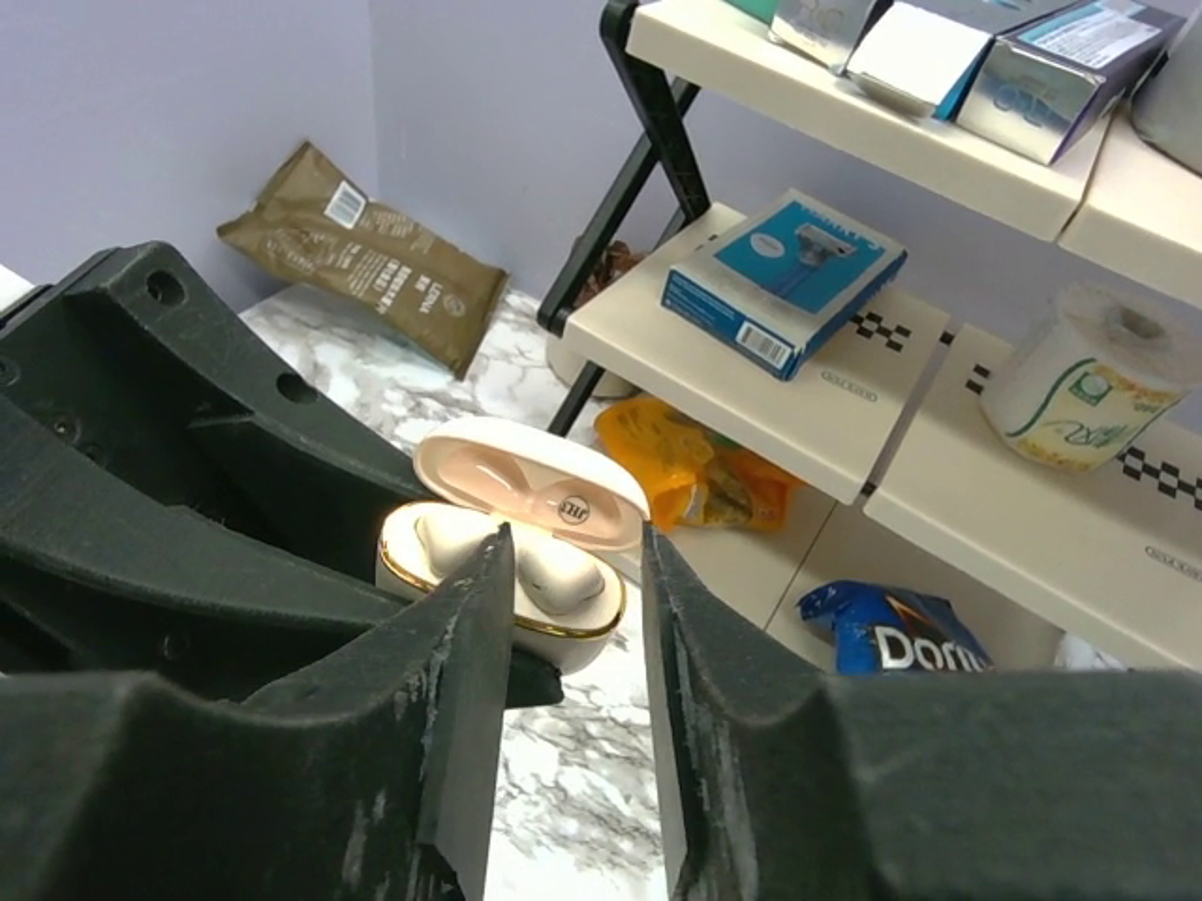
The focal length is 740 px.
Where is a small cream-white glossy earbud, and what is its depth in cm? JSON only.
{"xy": [560, 577], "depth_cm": 15.0}
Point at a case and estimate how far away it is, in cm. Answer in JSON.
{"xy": [539, 483], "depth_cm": 15.9}
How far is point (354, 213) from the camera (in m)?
0.826
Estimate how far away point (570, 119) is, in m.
0.747
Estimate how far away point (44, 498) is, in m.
0.124
